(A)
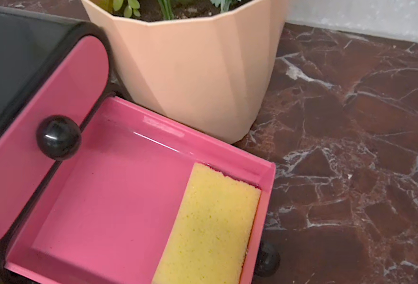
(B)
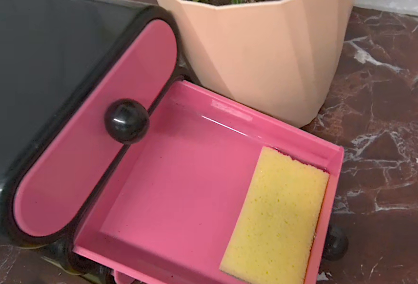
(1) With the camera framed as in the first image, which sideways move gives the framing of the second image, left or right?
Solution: left
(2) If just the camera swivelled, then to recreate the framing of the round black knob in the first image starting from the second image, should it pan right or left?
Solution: right
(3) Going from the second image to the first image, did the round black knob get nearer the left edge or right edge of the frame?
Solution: left edge
